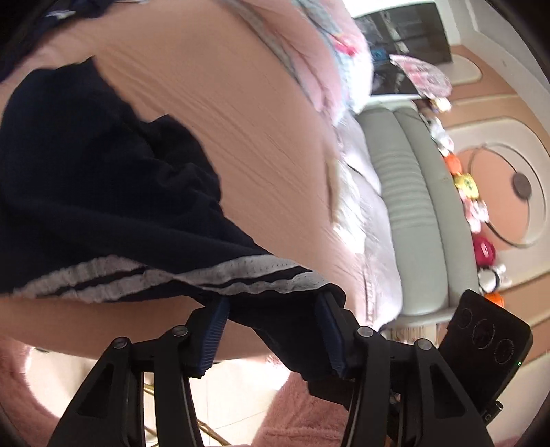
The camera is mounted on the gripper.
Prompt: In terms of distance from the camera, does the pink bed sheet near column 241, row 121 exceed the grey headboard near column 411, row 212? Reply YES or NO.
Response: NO

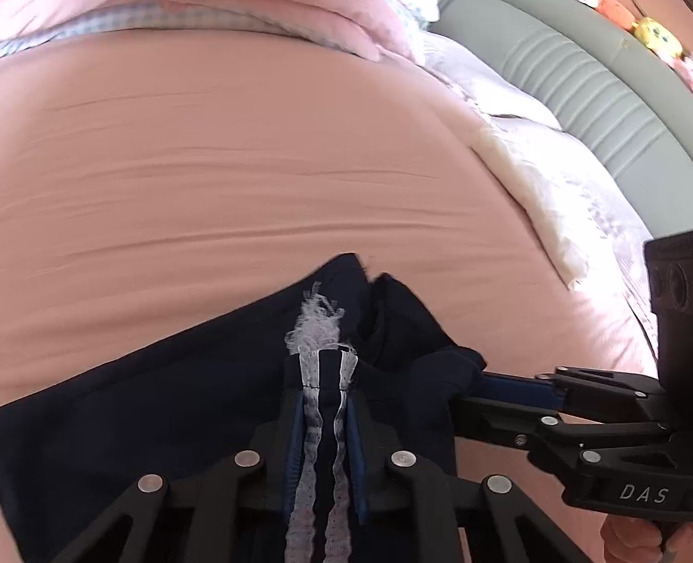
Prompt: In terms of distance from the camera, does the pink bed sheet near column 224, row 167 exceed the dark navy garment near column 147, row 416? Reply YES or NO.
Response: YES

